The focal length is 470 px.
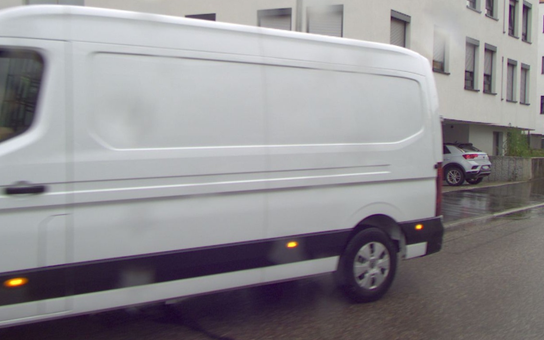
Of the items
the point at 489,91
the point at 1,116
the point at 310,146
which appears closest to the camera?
the point at 1,116

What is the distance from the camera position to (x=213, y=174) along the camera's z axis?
3.71 metres

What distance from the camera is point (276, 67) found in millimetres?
4052

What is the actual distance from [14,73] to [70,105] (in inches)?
15.6

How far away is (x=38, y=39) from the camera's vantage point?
3.09 m

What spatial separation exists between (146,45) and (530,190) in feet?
63.2

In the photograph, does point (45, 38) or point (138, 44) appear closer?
point (45, 38)

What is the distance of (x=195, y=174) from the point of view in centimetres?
362

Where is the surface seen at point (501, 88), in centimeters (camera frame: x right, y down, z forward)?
(892, -306, 1887)

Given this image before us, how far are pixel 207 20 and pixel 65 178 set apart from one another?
5.29 ft

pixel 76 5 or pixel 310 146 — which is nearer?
pixel 76 5

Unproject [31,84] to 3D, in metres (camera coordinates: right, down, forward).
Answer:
(-1.68, -0.57, 3.20)

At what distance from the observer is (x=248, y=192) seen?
3.89m

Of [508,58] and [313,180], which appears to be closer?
[313,180]

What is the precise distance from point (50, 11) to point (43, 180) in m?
1.13

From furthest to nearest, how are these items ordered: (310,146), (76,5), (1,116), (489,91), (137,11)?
(489,91), (310,146), (137,11), (76,5), (1,116)

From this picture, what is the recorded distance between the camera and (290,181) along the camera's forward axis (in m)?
4.07

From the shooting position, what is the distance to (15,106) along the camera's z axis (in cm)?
301

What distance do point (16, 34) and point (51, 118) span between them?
585 mm

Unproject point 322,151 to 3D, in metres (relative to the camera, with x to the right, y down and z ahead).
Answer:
(0.44, -0.16, 4.25)

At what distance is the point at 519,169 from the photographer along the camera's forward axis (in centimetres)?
1944

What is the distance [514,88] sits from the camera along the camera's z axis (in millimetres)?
21854

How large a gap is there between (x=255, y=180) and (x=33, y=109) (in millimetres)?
1742
